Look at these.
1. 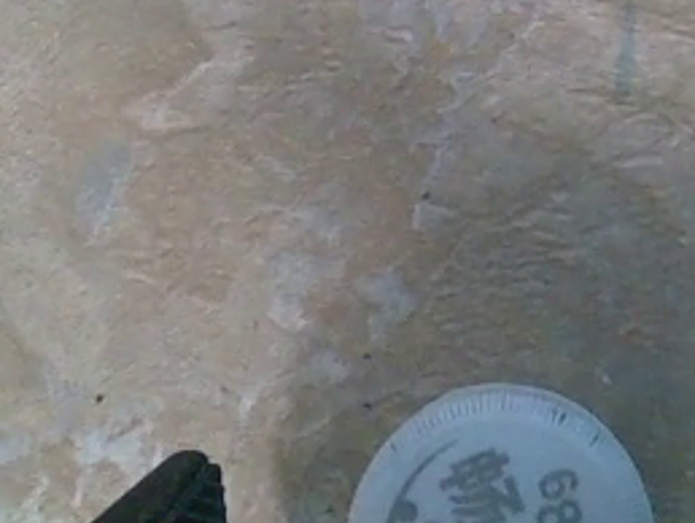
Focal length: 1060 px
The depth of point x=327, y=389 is 11.6 centimeters.
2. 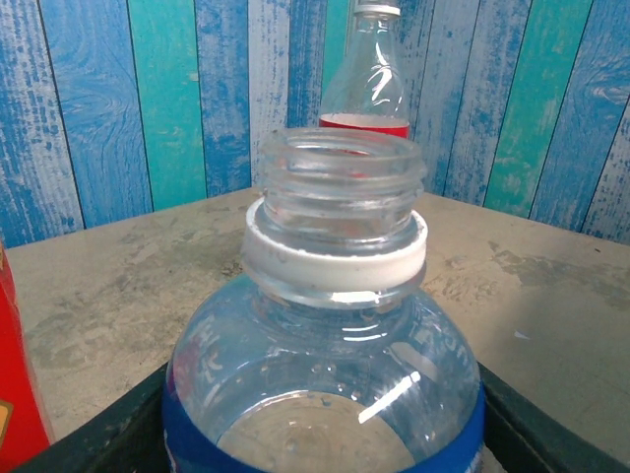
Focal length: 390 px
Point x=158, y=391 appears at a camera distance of 7.2 centimeters.
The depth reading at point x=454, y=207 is 65.2 centimeters.
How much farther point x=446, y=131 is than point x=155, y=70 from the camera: 22.4 centimeters.
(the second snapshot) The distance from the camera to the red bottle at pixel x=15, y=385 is 12.7 centimeters.
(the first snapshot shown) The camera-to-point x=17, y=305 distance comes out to 12.3 centimeters.
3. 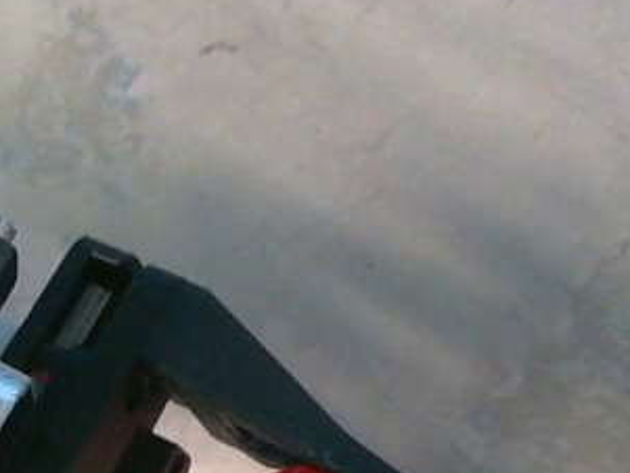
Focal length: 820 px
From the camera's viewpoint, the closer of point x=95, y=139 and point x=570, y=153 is point x=570, y=153.
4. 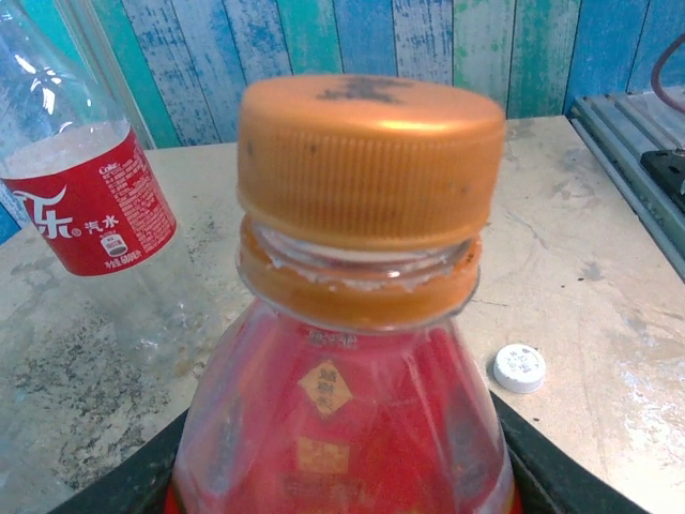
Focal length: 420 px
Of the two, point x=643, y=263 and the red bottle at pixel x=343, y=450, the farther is point x=643, y=263.
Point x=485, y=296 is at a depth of 32.6 centimeters.
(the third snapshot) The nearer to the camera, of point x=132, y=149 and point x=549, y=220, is point x=549, y=220.
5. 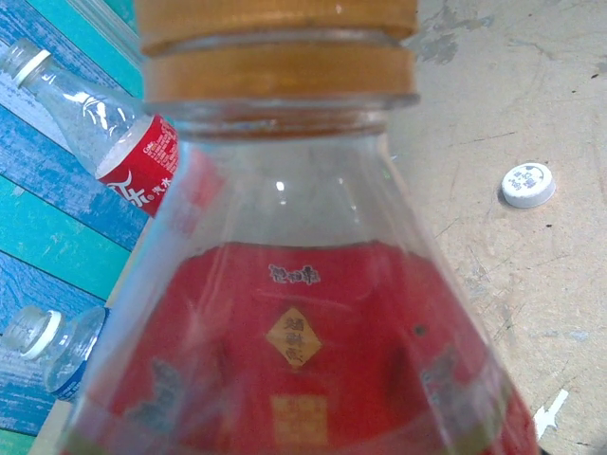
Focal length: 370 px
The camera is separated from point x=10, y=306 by 48.6 centimeters.
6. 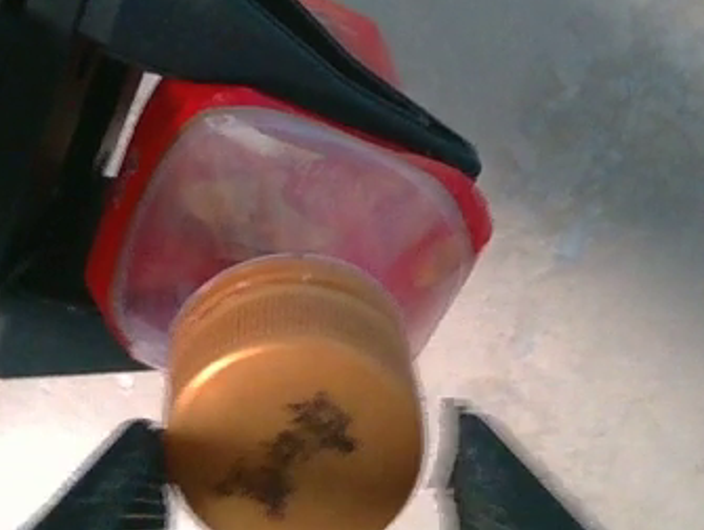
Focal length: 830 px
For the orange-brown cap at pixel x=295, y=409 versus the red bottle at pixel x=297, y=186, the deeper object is the red bottle.
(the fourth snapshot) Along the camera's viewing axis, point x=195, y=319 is 31.0 centimeters out.
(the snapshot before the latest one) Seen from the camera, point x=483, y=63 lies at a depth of 35.6 centimeters.
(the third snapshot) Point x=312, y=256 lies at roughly 39.1 centimeters from the camera.
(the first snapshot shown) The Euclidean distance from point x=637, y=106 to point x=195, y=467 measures 5.9 centimeters.
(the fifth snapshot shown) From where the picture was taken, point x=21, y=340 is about 22.7 centimeters away.
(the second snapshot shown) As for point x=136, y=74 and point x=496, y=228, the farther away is point x=496, y=228.
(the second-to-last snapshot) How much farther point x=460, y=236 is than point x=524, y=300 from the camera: 5.0 centimeters.
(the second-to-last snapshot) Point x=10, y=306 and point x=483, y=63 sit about 63.6 centimeters from each other.
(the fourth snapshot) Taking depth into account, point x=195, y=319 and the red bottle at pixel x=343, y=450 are 27.5 centimeters apart.
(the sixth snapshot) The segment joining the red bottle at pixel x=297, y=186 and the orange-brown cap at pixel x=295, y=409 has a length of 4.1 centimeters.
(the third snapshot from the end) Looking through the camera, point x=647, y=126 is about 51.0 centimeters away.
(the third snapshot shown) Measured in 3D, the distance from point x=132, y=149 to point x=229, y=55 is 7.4 centimeters.
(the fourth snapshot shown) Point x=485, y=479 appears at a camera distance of 6.3 centimeters.
